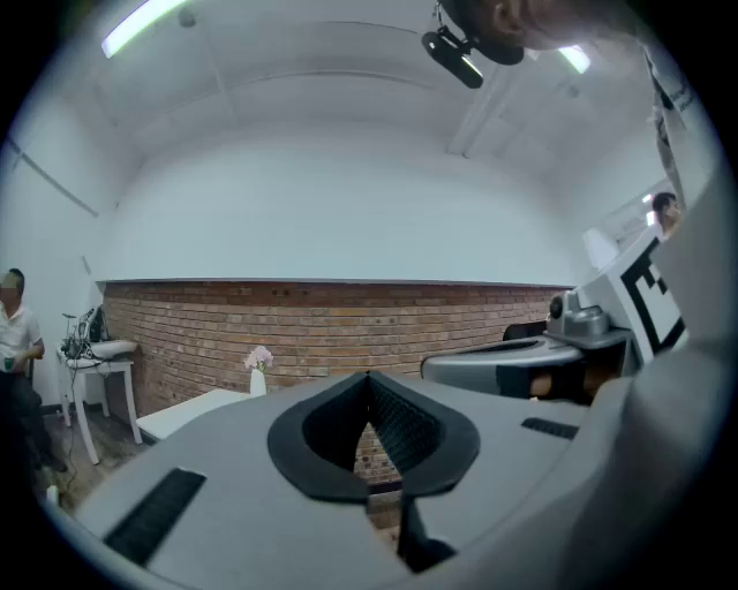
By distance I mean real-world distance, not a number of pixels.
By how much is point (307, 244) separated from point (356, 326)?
556mm

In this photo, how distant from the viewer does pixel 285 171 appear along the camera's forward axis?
1038 millimetres

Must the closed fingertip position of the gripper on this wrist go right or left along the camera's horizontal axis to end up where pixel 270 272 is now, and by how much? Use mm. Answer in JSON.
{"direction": "left", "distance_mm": 535}

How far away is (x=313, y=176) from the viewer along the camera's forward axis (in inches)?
41.30

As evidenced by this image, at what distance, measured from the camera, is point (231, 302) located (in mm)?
942

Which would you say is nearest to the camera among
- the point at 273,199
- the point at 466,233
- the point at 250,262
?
the point at 250,262

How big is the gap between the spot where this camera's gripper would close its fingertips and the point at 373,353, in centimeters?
93.2

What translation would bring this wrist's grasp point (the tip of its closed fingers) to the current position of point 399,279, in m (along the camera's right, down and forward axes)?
(0.179, -0.118, 0.858)

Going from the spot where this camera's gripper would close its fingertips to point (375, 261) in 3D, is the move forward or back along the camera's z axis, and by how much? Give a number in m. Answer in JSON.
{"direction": "forward", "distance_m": 0.859}

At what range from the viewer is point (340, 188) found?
1.050 metres

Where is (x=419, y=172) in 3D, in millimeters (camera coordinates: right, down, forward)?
(413, -931, 1175)

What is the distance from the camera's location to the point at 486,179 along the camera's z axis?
4.258 feet

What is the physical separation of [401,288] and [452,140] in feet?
5.390

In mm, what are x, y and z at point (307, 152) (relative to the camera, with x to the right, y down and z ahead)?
(-458, -1073, 1097)

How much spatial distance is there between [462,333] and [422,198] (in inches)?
38.92

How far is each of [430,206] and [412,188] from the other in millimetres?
192

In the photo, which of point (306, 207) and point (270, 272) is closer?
point (270, 272)

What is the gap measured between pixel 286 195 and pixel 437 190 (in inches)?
42.64

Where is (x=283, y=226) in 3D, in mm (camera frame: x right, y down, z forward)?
(-498, -386, 945)

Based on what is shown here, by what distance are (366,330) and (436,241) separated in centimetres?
71.8

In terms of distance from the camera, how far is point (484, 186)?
126.8 centimetres

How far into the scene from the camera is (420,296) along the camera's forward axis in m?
1.106

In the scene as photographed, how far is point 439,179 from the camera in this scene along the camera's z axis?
119.2 centimetres

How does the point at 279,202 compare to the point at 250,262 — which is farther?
the point at 279,202

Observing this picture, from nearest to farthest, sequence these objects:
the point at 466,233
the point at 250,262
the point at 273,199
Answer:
the point at 250,262 → the point at 273,199 → the point at 466,233

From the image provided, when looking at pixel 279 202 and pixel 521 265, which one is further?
pixel 521 265

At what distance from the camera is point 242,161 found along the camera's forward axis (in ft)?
3.361
